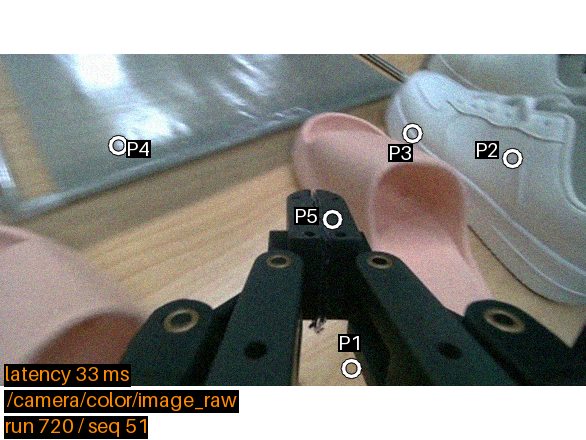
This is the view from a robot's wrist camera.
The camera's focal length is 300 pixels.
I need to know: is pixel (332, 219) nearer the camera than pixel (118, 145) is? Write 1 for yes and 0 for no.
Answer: 1
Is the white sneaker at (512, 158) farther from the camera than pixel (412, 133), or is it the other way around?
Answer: pixel (412, 133)
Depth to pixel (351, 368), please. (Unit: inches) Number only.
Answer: 7
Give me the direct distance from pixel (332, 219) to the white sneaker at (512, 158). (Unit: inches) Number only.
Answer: 9
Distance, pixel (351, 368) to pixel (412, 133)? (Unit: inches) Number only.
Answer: 9
